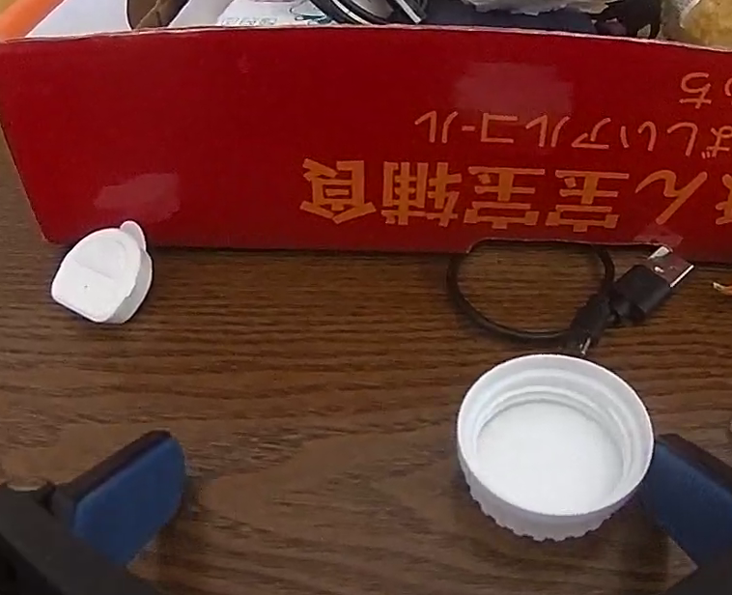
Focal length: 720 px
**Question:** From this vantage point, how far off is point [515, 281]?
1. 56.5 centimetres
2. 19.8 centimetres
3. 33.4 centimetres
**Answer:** 2.

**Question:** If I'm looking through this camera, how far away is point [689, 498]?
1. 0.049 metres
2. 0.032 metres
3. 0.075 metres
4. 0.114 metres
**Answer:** 4.

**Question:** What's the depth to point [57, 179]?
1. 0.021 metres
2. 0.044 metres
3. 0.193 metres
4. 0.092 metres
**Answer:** 3.

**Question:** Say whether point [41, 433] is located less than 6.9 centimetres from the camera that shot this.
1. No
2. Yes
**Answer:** 1.

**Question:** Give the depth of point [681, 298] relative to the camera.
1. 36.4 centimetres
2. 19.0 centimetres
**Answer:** 2.

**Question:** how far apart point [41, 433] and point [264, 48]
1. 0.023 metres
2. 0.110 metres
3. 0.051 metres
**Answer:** 2.

